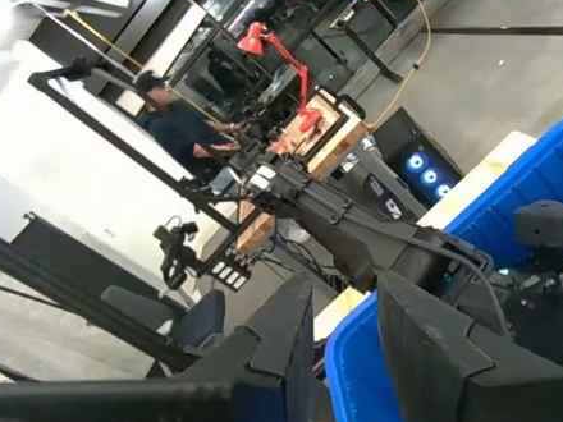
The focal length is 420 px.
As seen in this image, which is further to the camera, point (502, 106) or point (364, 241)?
point (502, 106)

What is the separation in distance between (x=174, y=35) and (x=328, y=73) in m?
1.87

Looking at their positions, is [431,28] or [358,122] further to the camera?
[431,28]

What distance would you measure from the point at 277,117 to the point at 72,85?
1.47 metres

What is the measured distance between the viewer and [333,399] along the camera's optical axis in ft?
1.57

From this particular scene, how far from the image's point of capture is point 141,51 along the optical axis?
5.00 m

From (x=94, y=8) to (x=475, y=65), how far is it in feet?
10.06

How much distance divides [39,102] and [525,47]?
14.246ft

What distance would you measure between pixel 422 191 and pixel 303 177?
1754mm

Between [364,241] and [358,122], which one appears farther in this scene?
[358,122]

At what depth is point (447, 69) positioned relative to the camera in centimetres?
357.2

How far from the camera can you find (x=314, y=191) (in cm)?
49.0

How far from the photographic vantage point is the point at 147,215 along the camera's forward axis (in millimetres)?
4609

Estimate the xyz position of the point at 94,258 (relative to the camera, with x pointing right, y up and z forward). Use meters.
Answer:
(-1.648, -0.426, 3.810)

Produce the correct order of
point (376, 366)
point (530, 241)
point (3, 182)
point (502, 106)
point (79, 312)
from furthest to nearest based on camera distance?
point (3, 182) > point (502, 106) > point (79, 312) > point (376, 366) > point (530, 241)

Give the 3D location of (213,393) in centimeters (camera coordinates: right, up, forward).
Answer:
(-0.6, -1.5, 3.5)

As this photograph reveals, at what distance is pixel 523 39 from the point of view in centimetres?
284.9

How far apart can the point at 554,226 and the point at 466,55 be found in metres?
3.58

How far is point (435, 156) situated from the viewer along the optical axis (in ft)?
6.83

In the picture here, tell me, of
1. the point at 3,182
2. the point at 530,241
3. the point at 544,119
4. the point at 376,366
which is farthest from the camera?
the point at 3,182

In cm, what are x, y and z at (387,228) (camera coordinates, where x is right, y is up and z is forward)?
(11.1, -1.8, 43.1)

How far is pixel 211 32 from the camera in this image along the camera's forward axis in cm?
483.9

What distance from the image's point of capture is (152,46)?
5016mm
